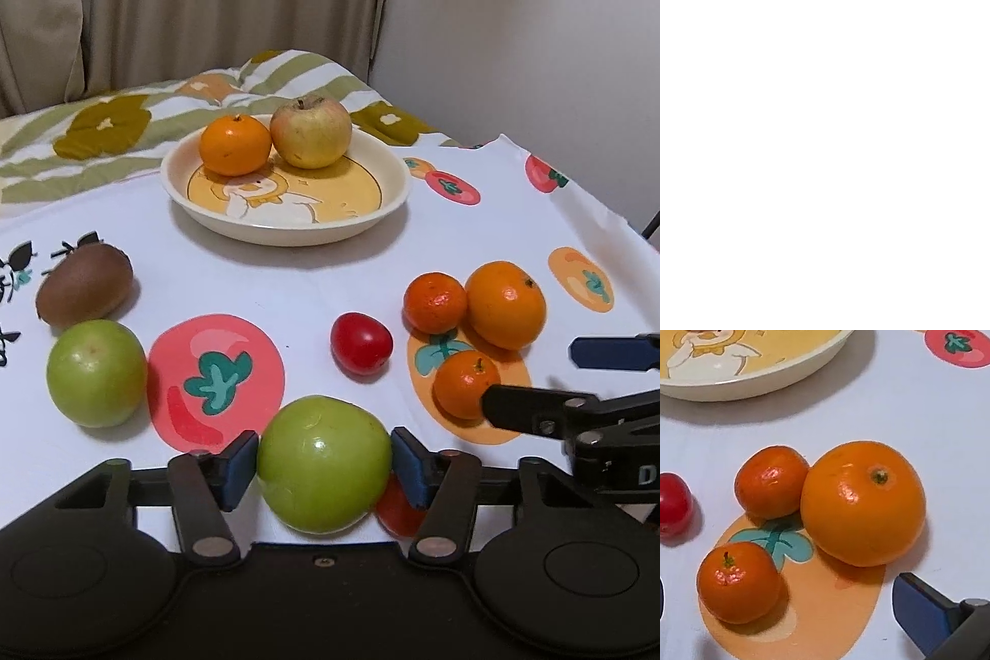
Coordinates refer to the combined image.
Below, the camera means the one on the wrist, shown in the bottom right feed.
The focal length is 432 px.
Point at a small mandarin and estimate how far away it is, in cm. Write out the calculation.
Location: (740, 590)
Edge pixels: (700, 600), (776, 566)
Span in pixels = sqrt((776 - 700)**2 + (600 - 566)**2) = 83 px
Physical span ~ 3.6 cm
Depth = focal length * physical span / span in pixels = 432 * 3.6 / 83 = 18.7 cm
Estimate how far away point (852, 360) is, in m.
0.300
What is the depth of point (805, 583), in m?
0.199
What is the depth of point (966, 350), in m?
0.293
